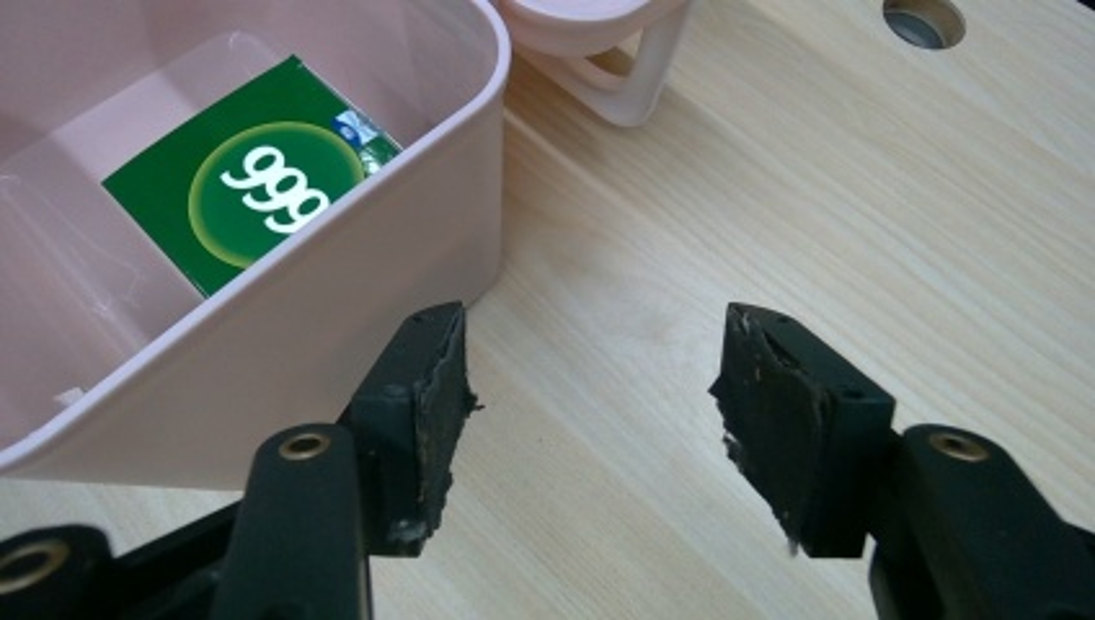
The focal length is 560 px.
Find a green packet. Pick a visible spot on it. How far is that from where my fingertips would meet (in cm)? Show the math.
Where the fingertips would meet: at (590, 352), depth ≈ 11.2 cm
Green packet: at (256, 164), depth ≈ 17.8 cm
Ahead = object depth - fingertip depth = 17.8 - 11.2 = 6.6 cm
Right of the fingertips ≈ -10.1 cm
Down from the fingertips ≈ -5.5 cm
Total distance = √(ahead² + right² + down²) = √(6.6² + (-10.1)² + (-5.5)²) = 13.3 cm
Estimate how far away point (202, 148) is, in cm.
18.0
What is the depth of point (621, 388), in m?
0.239
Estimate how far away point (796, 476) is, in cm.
7.6
